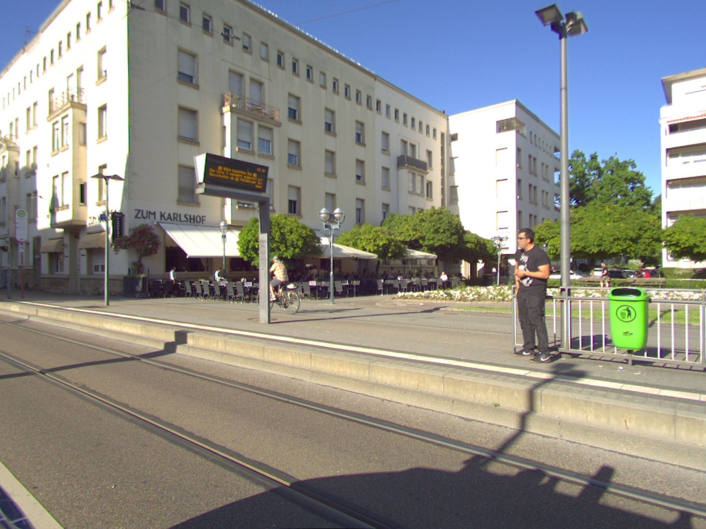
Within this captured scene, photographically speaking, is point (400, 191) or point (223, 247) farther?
point (400, 191)

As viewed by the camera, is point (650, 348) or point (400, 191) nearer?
point (650, 348)

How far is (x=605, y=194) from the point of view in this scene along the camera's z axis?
66.0 m

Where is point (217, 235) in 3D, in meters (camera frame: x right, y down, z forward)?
(-7.93, -1.65, 25.47)

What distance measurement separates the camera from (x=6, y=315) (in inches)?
583

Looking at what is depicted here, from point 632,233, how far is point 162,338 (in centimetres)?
2993

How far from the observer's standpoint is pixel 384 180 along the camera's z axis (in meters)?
41.3

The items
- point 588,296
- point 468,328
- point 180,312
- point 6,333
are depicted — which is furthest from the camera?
point 180,312

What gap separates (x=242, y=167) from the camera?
30.6 ft

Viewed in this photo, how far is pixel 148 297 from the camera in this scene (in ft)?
68.6

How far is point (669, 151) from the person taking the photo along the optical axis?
4144 centimetres

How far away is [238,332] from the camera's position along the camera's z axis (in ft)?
27.8

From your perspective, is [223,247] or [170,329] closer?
[170,329]

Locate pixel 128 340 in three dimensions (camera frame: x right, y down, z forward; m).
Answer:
(-4.71, 1.55, 9.00)

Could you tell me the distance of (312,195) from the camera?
33174mm

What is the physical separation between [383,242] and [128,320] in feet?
61.9

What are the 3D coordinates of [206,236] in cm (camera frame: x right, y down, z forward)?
(-832, -154, 2457)

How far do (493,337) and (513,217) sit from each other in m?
41.0

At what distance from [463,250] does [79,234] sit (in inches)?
1156

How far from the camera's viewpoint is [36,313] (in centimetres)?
1345

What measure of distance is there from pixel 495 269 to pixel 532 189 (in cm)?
997

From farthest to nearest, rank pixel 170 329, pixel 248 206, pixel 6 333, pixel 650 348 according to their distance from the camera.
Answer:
pixel 248 206 > pixel 6 333 > pixel 170 329 > pixel 650 348

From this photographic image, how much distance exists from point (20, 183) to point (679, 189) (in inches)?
2229
